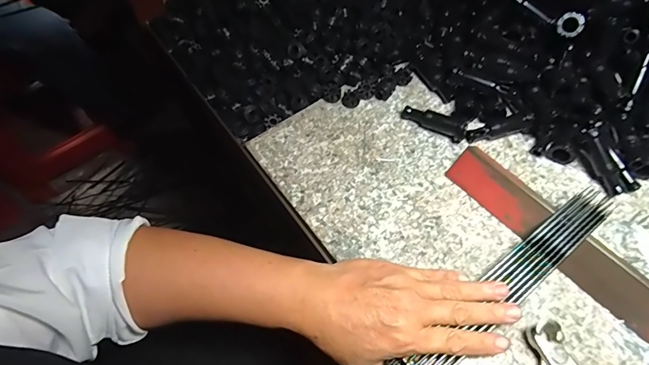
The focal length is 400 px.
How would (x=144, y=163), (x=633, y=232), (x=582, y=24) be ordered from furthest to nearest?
(x=144, y=163) > (x=582, y=24) > (x=633, y=232)

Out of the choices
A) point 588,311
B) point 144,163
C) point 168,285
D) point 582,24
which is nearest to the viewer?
point 168,285

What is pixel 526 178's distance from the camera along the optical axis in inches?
15.49

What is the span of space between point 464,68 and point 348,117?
133mm

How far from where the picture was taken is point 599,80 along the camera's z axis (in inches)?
16.01

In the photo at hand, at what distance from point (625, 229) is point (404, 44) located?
11.47 inches

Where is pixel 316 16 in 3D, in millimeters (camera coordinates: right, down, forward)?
(-9, -186, 448)

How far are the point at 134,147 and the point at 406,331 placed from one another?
4.175ft

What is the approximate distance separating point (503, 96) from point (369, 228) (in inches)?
7.91

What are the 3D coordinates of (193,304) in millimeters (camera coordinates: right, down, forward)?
(-97, 90, 294)

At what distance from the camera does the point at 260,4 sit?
46.6cm

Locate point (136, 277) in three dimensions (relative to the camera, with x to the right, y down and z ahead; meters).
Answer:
(-0.137, 0.069, 0.291)

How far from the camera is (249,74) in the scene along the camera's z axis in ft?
1.459

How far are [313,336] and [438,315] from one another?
96 mm

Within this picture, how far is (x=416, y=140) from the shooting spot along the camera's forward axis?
415 millimetres

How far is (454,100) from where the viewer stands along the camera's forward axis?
1.430 feet

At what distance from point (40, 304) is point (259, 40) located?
340 millimetres

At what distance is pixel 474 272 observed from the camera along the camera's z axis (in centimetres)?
34.7

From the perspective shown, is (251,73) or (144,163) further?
(144,163)

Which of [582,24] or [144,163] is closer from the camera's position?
[582,24]

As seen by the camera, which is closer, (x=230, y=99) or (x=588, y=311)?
(x=588, y=311)

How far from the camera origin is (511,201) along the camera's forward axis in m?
0.362

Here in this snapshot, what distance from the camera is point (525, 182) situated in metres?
0.392
